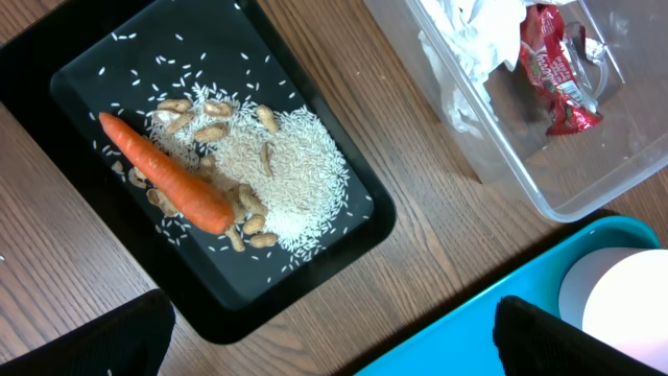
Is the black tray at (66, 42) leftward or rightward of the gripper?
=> Left
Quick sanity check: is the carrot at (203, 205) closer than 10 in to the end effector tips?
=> Yes
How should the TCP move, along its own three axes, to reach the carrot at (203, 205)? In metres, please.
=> 0.102 m left / 0.054 m down / 0.159 m forward
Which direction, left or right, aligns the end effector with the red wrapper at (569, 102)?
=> Right
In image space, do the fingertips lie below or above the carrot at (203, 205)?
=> Below
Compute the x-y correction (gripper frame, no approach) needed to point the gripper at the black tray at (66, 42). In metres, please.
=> 0.207 m left / 0.060 m up
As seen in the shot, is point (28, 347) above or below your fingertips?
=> Below
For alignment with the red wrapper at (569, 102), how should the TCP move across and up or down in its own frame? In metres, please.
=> 0.170 m right / 0.021 m up
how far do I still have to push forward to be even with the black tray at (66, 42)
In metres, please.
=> Approx. 0.209 m
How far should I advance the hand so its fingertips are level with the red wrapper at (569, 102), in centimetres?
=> Approx. 17.6 cm
